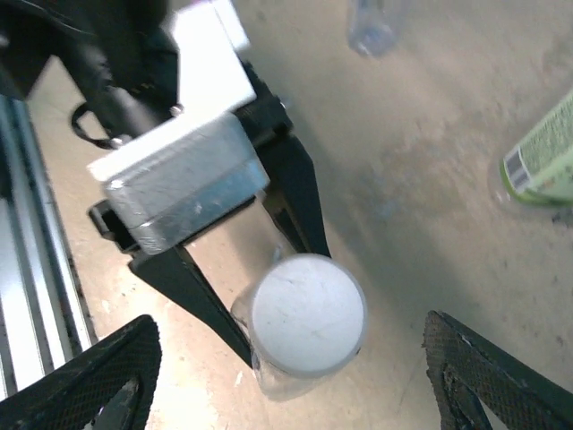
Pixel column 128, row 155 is 0.204 meters above the floor.
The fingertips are 0.181 meters off the floor.
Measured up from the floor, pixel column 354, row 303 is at 0.163 meters.
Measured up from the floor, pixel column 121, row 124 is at 0.146 meters.
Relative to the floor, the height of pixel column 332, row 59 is 0.000 meters.
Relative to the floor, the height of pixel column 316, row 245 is 0.114 meters.
